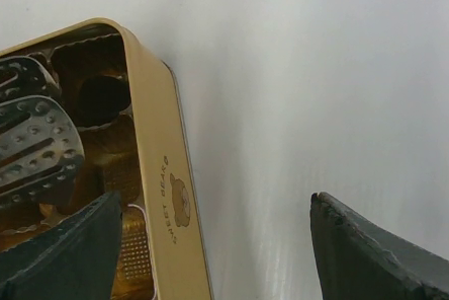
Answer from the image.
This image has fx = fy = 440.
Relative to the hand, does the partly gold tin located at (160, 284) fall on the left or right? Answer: left
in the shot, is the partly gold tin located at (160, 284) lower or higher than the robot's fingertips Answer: lower
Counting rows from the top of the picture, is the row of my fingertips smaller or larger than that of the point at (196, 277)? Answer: smaller
